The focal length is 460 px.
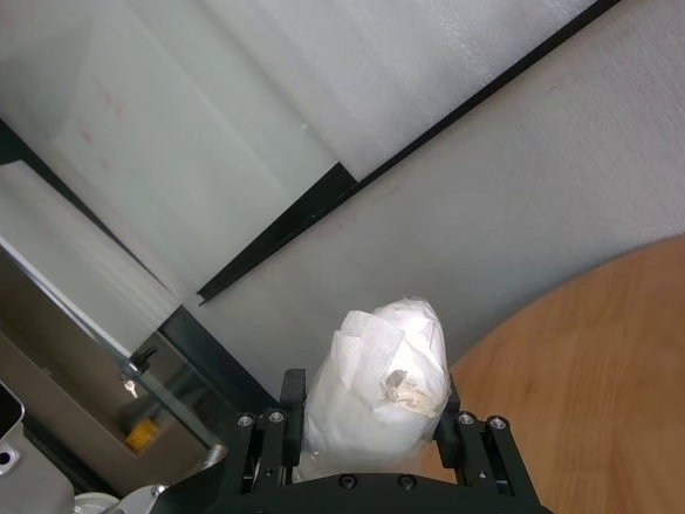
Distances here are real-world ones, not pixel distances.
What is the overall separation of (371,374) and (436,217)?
0.583m

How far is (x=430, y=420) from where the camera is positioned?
0.458 feet

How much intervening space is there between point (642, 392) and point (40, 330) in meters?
4.067

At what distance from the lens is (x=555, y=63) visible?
44.8cm

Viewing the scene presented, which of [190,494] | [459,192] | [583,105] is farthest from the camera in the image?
[459,192]

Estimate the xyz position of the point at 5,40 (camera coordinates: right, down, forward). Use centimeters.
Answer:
(-103.3, -66.4, 140.1)

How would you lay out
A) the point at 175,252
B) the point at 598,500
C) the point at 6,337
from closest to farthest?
the point at 598,500 → the point at 175,252 → the point at 6,337

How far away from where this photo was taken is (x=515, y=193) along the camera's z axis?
579mm

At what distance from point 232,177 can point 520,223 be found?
66.7 cm

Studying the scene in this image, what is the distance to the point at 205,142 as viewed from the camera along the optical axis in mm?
1014

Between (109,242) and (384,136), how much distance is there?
6.537ft

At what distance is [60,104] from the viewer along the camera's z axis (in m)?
1.484

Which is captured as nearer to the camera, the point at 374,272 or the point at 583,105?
the point at 583,105

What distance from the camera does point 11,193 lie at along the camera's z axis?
1.983 metres

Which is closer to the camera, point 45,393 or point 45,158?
point 45,158

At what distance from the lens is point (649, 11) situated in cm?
37.8

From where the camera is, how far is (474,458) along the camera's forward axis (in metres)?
0.128

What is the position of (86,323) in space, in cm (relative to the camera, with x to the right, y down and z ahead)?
(-78.4, 20.4, 139.1)

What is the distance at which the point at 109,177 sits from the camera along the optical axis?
1.664 meters

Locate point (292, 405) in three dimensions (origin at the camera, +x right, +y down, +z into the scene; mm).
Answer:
(-17, 49, 152)

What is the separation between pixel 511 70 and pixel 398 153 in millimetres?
199

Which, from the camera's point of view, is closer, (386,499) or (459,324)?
(386,499)

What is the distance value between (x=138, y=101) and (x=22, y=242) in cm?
76.0
